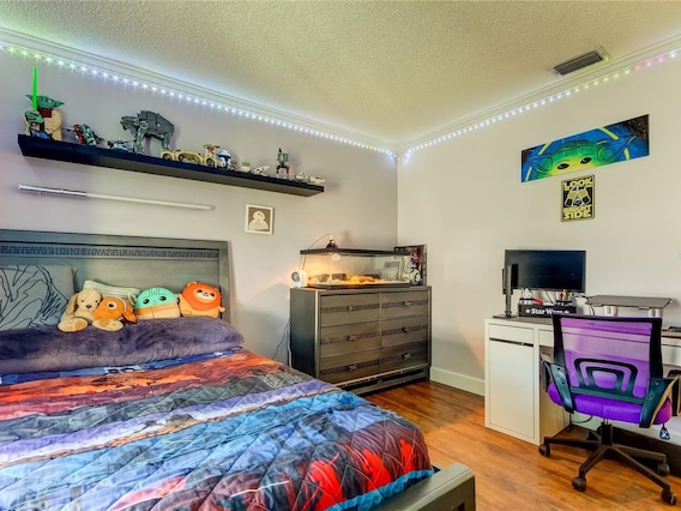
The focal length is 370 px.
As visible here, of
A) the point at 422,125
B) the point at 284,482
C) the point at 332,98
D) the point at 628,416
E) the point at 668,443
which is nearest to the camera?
the point at 284,482

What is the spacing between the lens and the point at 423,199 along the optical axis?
3.85 m

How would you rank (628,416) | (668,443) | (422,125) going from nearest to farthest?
1. (628,416)
2. (668,443)
3. (422,125)

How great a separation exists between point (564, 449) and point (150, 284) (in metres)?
2.91

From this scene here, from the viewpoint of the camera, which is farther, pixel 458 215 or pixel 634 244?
pixel 458 215

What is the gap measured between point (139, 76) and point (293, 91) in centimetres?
109

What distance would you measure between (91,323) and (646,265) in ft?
11.2

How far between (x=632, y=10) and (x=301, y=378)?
8.48 feet

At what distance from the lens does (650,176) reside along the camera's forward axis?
7.83 feet

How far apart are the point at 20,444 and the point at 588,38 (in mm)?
3249

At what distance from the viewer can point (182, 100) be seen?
2.81m

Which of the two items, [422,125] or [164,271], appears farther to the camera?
[422,125]

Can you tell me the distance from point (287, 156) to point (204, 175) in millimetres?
768

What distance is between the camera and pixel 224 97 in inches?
116

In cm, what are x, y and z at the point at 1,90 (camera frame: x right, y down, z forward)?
(-203, -99, 220)

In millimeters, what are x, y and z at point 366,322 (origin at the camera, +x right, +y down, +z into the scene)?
(222, 577, 3201)

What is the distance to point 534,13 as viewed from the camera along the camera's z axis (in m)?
2.03

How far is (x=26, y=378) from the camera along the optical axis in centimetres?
166

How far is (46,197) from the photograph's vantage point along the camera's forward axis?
2306 mm

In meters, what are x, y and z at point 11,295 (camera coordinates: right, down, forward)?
(-1.75, 0.21, 1.95)

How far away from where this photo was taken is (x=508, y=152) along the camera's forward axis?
3131mm

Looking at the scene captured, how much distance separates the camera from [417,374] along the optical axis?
364 cm

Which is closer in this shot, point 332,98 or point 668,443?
point 668,443
